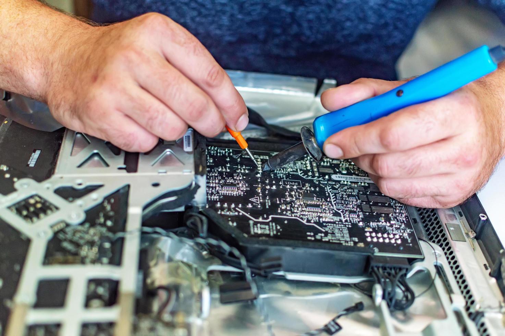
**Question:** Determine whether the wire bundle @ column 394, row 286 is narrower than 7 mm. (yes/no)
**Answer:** No

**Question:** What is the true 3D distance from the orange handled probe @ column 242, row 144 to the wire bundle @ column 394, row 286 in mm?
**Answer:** ~139 mm

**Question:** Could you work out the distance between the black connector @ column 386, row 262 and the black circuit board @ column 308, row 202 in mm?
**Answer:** ~63 mm

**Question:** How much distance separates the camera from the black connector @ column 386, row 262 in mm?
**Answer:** ~372 mm

